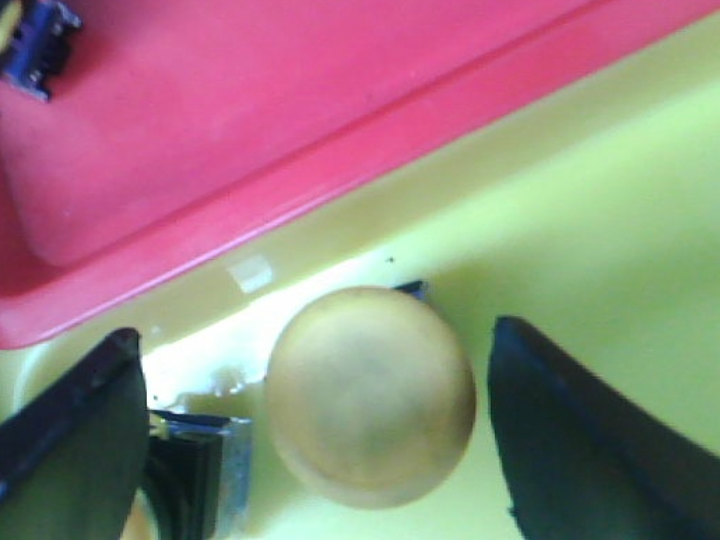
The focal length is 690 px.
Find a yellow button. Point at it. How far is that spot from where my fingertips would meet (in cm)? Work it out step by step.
Where the fingertips would meet: pixel (330, 377), depth: about 11.7 cm
Yellow button: pixel (369, 395), depth: about 12.1 cm
Forward = object depth - fingertip depth = 12.1 - 11.7 = 0.4 cm
Right of the fingertips: about 0.7 cm
Down from the fingertips: about 0.4 cm
Straight-line distance = sqrt(forward^2 + right^2 + down^2) = sqrt(0.4^2 + 0.7^2 + 0.4^2) = 0.9 cm
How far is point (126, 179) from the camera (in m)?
0.219
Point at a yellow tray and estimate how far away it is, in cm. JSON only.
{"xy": [625, 220], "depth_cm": 18.8}
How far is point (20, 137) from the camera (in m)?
0.228
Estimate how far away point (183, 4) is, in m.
0.225
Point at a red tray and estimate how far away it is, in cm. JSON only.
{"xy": [291, 52], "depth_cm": 21.4}
